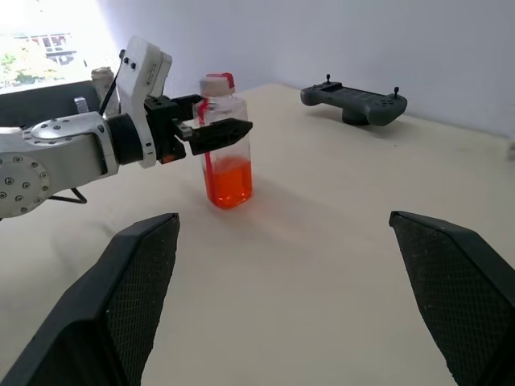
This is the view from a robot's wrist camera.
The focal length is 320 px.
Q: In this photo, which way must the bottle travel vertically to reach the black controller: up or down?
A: up
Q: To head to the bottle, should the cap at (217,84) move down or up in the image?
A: down
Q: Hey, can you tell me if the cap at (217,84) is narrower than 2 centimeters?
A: No.
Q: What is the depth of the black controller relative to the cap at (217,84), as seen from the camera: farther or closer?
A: farther
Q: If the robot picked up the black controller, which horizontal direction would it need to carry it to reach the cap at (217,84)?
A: left
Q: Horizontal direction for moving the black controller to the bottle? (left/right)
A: left
